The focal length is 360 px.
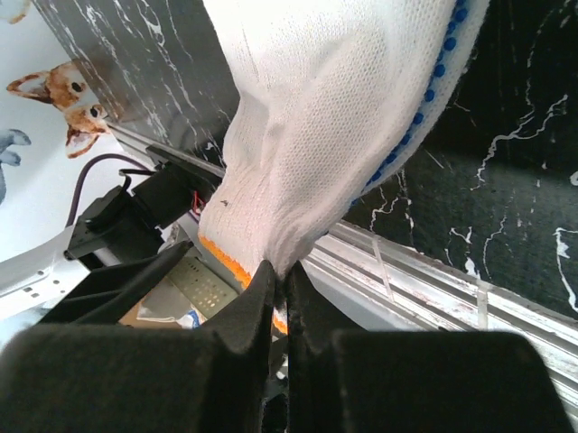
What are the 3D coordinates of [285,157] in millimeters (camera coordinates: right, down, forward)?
(-1, -22, 126)

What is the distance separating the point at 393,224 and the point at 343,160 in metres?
0.090

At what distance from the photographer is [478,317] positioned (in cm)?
19.5

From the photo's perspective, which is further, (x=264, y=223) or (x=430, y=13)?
(x=264, y=223)

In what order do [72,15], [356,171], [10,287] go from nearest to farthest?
[356,171], [10,287], [72,15]

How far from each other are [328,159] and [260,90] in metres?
0.070

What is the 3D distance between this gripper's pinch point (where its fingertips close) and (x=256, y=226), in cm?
2.0

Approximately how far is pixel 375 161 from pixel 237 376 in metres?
0.085

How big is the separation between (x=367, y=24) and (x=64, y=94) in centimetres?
66.0

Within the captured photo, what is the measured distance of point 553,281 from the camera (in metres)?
0.141

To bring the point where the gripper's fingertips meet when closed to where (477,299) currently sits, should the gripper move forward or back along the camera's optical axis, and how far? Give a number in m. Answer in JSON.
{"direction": "forward", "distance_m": 0.035}

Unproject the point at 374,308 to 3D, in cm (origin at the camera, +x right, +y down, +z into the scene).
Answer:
(6.8, 7.0, 28.2)

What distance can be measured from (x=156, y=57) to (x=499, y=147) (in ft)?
0.903

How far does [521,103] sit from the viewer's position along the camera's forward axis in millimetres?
107

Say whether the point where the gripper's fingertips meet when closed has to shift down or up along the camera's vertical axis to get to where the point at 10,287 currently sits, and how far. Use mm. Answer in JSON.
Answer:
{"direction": "down", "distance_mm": 51}

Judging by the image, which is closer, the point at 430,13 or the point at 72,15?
the point at 430,13

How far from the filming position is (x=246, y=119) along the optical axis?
0.182 m

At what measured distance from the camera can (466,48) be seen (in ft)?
0.309

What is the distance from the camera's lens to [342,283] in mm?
297

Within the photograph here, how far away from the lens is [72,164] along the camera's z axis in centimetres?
64.5

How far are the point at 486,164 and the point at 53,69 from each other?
68.9cm

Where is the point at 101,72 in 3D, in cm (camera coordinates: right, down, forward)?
(-24.4, -19.2, 45.5)

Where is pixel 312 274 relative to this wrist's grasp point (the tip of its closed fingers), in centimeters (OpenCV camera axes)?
(2.4, 3.2, 18.5)

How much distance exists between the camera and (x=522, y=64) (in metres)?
0.101

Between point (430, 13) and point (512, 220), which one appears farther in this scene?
point (512, 220)

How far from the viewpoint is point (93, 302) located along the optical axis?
0.622ft

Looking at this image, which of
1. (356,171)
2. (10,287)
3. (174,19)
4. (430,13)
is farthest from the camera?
(10,287)
